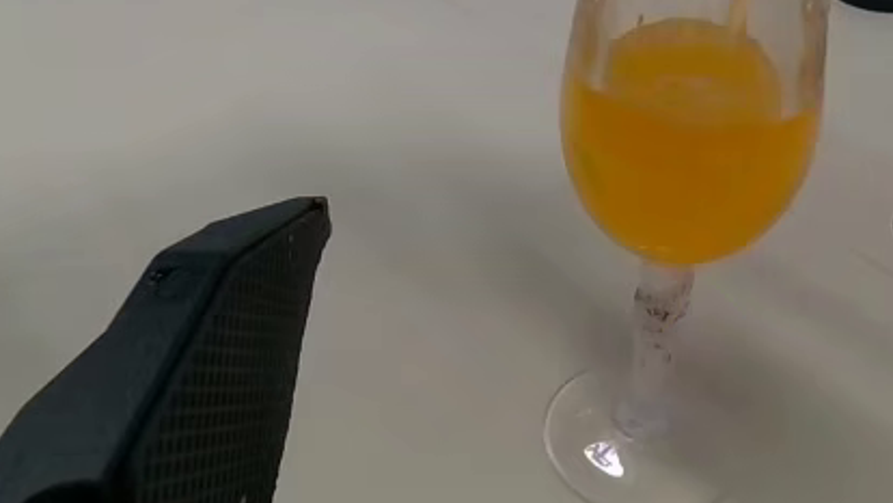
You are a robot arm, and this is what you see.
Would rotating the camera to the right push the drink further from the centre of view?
no
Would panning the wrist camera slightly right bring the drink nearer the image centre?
yes
